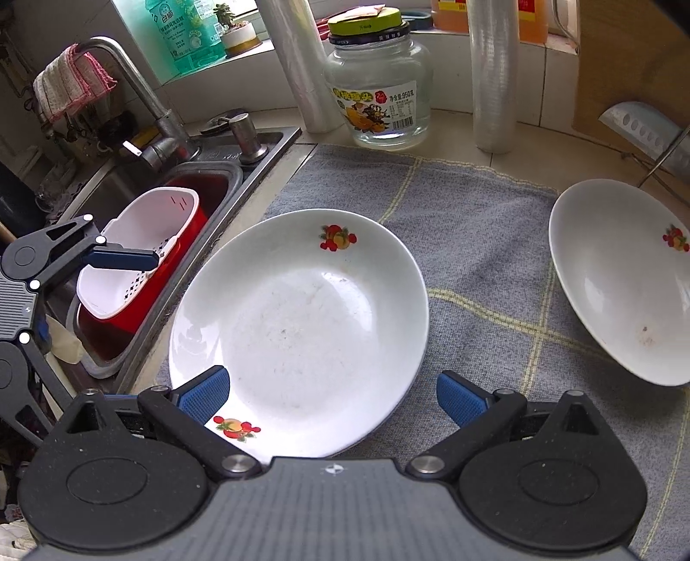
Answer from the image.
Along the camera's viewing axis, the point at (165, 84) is 477 millimeters out.
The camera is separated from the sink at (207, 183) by 411 millimeters.
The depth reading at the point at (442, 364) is 189 millimeters.
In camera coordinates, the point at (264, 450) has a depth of 168 millimeters.
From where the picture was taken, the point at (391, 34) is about 216 millimeters away.
